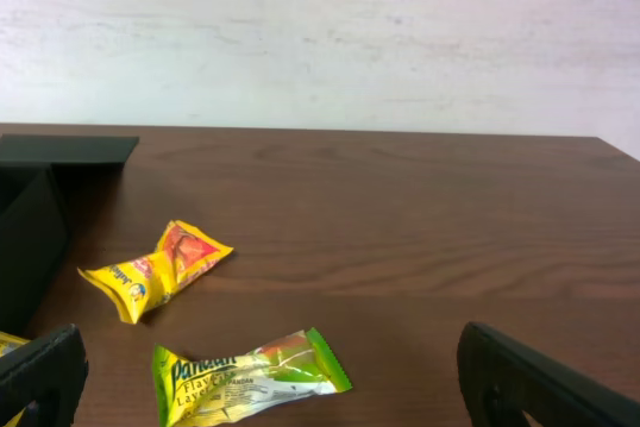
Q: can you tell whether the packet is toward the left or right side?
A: Left.
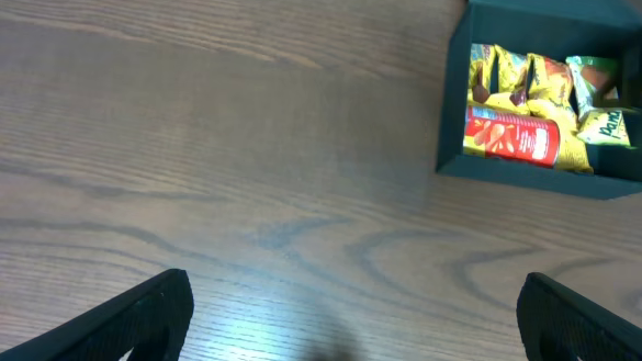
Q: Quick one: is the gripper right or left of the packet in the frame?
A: Left.
